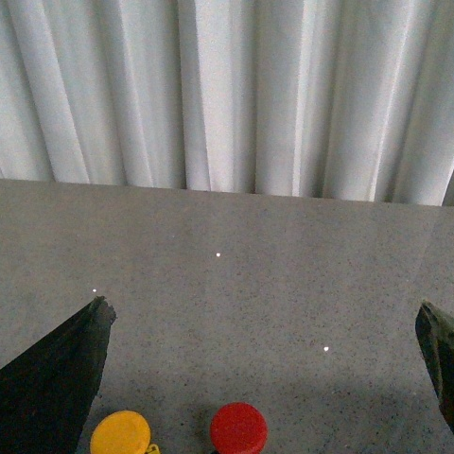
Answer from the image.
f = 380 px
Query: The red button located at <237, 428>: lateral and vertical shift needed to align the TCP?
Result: Left 0.1 cm / down 16.4 cm
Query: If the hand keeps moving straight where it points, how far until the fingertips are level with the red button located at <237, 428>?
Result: 7.1 cm
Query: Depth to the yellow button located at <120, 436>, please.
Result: 23.9 cm
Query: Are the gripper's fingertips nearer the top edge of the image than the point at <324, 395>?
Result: Yes
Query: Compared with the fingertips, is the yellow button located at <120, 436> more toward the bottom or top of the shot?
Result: Bottom
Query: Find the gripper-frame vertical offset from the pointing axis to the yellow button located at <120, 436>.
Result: Down 16.3 cm
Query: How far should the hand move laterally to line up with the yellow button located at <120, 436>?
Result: Left 7.6 cm
